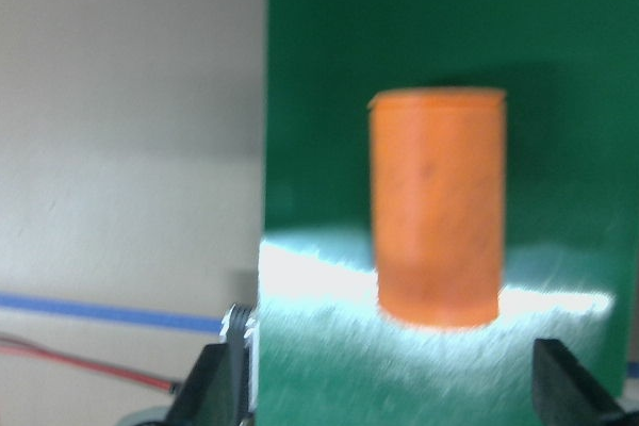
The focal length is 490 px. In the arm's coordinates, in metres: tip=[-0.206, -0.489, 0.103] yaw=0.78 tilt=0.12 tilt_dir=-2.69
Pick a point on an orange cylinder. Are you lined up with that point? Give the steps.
Orange cylinder: at (437, 138)
Where the gripper would land: (383, 306)
Gap right in the picture: about 0.020 m
Gap up in the picture: about 0.069 m
Picture right, in the arm's axes = (cos(yaw), sin(yaw)) = (cos(0.78), sin(0.78)) = (0.711, 0.703)
Picture up, in the arm's axes = (-sin(yaw), cos(yaw)) = (-0.703, 0.711)
Move = gap right * picture right + gap up * picture up = 0.020 * (0.711, 0.703) + 0.069 * (-0.703, 0.711) = (-0.034, 0.063) m
New position = tip + move = (-0.206, -0.489) + (-0.034, 0.063) = (-0.240, -0.426) m
Distance to move = sqrt((-0.034)^2 + 0.063^2) = 0.072 m
Lined up (within 0.02 m)? 0.072 >= 0.02, so no
